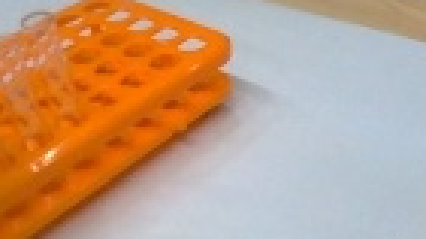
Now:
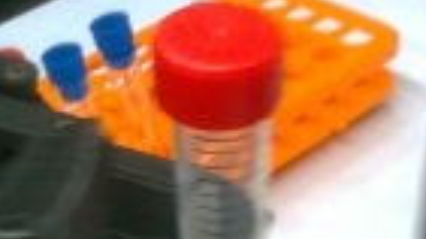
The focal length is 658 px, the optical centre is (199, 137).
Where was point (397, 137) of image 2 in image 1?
[235, 135]
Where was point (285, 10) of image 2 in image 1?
[128, 22]
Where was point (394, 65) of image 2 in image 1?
[230, 69]
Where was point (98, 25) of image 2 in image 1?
out of view
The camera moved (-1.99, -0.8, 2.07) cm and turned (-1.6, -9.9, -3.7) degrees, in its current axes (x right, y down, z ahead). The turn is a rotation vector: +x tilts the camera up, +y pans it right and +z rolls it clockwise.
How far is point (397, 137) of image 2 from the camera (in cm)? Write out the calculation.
Same point in image 1: (235, 135)
Lens distortion: small
Without the rotation = (235, 135) rotated by (1.6, 9.9, 3.7) degrees = (352, 122)
Disparity in x = 352 - 397 = -45 px
Pixels from centre = 352 - 199 = 153 px
Depth = (focal length * move right - pixels from centre * move ahead) / disparity = (658 * (-1.99) - 153 * 2.07) / (-45) = (-1309.42 - 316.71) / (-45) = -1626.13 / (-45) = 36.1 cm
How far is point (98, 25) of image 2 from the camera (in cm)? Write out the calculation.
Same point in image 1: out of view, so can't triangulate
Depth by eye ≈ 26.0 cm
